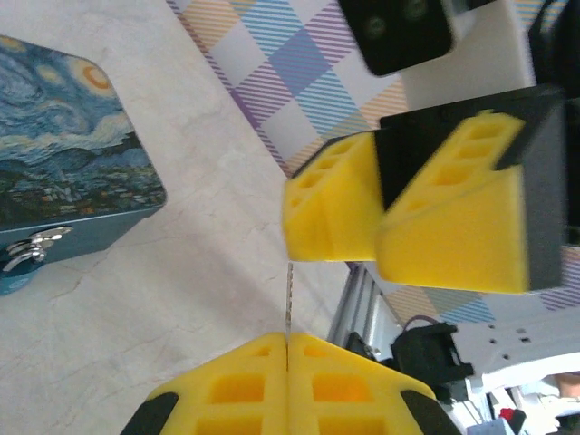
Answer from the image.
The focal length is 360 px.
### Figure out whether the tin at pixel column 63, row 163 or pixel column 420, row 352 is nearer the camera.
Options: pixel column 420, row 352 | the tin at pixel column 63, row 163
the tin at pixel column 63, row 163

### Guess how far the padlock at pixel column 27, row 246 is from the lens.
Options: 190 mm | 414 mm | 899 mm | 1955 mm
190 mm

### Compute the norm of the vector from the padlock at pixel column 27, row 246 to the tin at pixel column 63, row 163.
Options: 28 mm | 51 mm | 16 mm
51 mm

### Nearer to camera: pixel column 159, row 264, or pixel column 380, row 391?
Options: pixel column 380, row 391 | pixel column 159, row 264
pixel column 380, row 391

